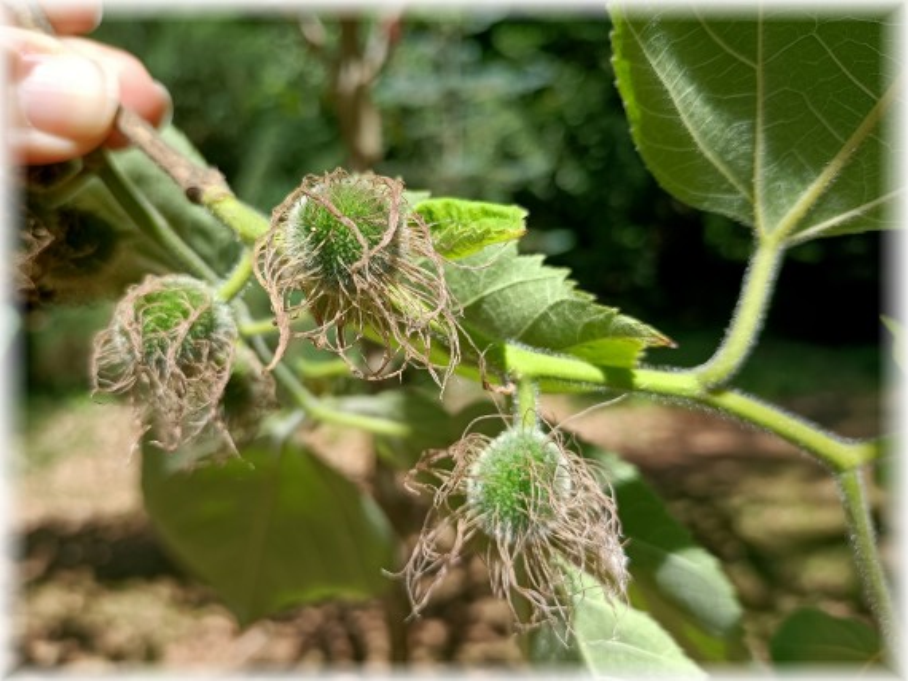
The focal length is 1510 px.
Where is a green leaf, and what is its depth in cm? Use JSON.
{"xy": [762, 115], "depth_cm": 21.0}
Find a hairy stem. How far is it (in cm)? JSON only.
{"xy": [681, 390], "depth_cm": 19.7}
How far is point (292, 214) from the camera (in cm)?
18.6
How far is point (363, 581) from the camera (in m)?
0.29
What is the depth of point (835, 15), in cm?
19.9
